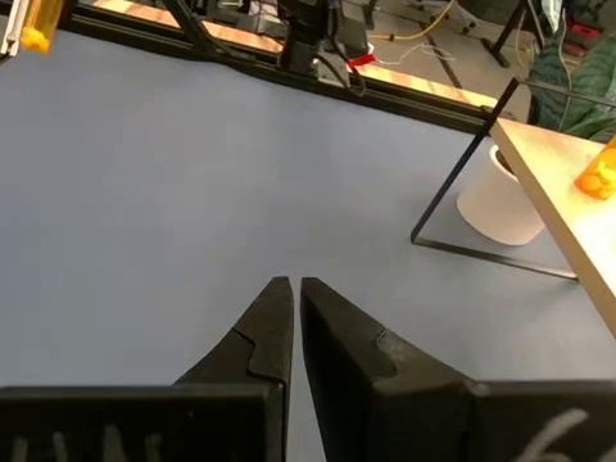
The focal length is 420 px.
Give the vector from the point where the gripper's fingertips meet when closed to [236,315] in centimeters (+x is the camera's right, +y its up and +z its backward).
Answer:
(-5.4, -4.8, -21.1)

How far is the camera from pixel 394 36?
361.2 centimetres

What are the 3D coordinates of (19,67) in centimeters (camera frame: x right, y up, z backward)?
(-35.5, 20.2, -47.4)

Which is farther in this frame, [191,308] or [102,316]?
[191,308]

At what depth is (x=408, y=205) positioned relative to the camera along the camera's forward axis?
49.6 cm

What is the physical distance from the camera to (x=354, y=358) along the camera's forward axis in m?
0.067

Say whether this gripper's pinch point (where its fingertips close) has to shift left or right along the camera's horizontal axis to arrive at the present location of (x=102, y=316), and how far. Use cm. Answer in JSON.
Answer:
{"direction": "left", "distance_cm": 14.5}

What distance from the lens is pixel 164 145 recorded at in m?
0.446

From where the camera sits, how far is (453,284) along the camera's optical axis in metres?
0.420

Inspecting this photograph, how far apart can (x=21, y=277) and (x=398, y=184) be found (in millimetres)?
411

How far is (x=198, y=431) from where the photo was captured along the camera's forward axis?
0.110ft

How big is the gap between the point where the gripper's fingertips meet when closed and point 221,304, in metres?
0.226

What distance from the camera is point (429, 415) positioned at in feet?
0.152

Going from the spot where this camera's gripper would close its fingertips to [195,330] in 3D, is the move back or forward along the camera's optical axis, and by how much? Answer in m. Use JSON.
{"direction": "forward", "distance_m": 0.189}

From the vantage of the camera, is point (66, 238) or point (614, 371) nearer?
point (66, 238)

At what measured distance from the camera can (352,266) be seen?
396mm

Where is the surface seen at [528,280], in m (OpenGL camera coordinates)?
(0.227, -0.051, -0.458)

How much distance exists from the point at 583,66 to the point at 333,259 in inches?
11.25

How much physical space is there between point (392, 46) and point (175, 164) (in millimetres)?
3407

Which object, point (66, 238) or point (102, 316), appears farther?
point (66, 238)

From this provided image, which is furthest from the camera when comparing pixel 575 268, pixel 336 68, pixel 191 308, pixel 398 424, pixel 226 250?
pixel 336 68

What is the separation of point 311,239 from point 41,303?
0.235m

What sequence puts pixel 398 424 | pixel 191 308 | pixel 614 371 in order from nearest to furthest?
pixel 398 424
pixel 191 308
pixel 614 371

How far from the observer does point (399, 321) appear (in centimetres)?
36.6

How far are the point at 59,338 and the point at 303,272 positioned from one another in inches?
7.80

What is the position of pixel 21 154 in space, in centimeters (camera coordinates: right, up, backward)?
(-27.6, 7.3, -37.1)

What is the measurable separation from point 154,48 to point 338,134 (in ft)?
0.998
